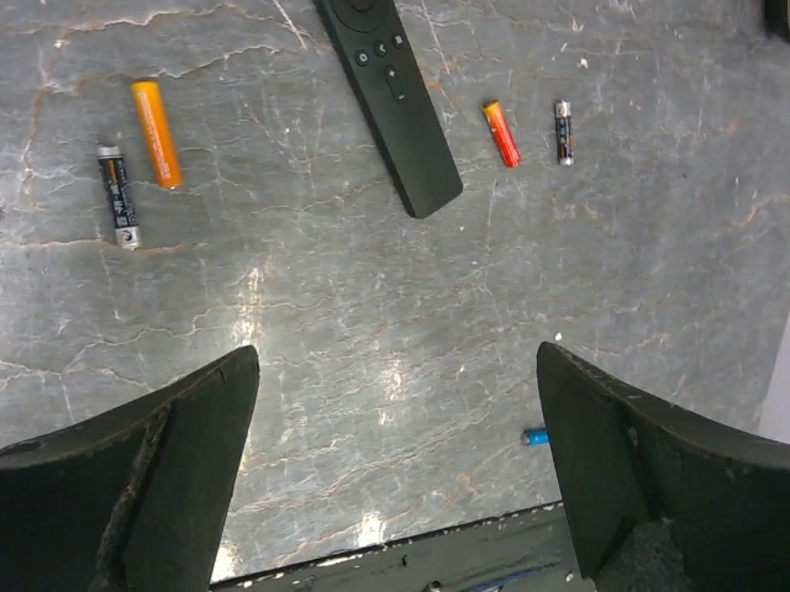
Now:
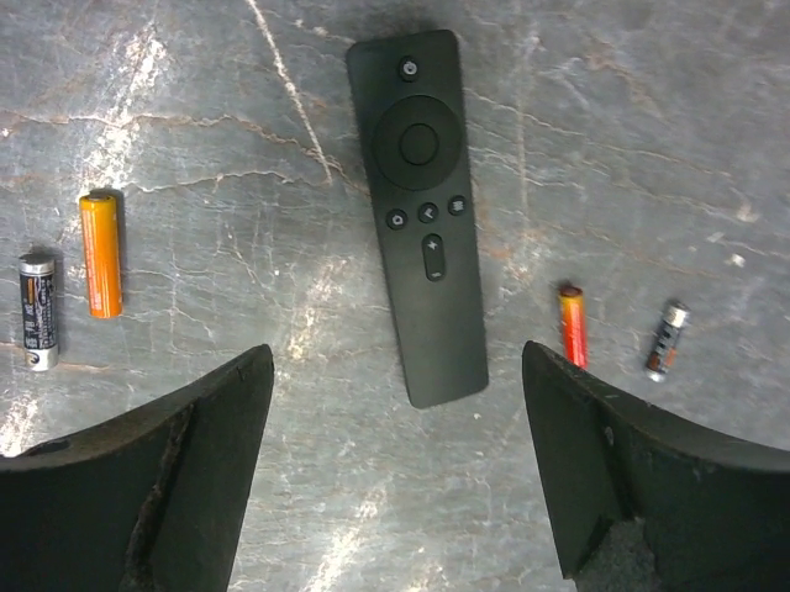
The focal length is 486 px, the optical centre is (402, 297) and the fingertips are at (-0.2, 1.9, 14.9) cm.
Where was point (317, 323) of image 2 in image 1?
[328, 169]
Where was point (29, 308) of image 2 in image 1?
[114, 188]
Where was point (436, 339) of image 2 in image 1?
[417, 155]
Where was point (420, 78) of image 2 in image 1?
out of view
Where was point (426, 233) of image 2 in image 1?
[385, 65]
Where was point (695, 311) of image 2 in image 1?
[573, 108]
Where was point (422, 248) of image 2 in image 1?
[386, 77]
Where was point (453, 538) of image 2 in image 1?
[481, 350]
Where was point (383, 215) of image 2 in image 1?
[352, 56]
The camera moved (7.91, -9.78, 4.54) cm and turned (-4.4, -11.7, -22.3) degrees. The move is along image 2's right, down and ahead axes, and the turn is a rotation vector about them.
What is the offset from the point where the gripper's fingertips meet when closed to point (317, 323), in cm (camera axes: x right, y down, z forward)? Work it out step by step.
In image 1: (328, 169)
Lens distortion: small
Corrected for the turn = (328, 169) rotated by (4.4, 11.7, 22.3) degrees = (488, 129)
Disparity in y = 129 - 323 = -194 px
Pixels from centre = 129 - 297 = -168 px
Depth = (focal length * move down - pixels from centre * move ahead) / disparity = (486 * (-9.78) - (-168) * 4.54) / (-194) = (-4753.08 - (-762.72)) / (-194) = -3990.36 / (-194) = 20.6 cm
Right of the camera = (x - centre x) * depth / focal length = (317 - 402) * 20.6 / 486 = -3.6 cm
Down from the camera = (y - centre y) * depth / focal length = (323 - 297) * 20.6 / 486 = 1.1 cm
Offset = (right, down, depth) - fingertips = (-3.6, 1.1, 20.6) - (-0.2, 1.9, 14.9) = (-3.4, -0.8, 5.7) cm
Would closing now pinch that exact spot? no
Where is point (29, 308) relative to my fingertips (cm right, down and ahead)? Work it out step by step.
In image 1: (114, 188)
Lens distortion: small
Corrected for the turn = (114, 188) rotated by (4.4, 11.7, 22.3) degrees = (291, 82)
Disparity in x = 291 - 29 = 262 px
Pixels from centre = 291 - 402 = -111 px
Depth = (focal length * move right - pixels from centre * move ahead) / disparity = (486 * 7.91 - (-111) * 4.54) / 262 = (3844.26 - (-503.94)) / 262 = 4348.2 / 262 = 16.6 cm
Right of the camera ≈ -13.0 cm
Down from the camera ≈ 0.4 cm
Offset = (right, down, depth) - fingertips = (-13.0, 0.4, 16.6) - (-0.2, 1.9, 14.9) = (-12.8, -1.5, 1.7) cm
Would closing now pinch that exact spot? no
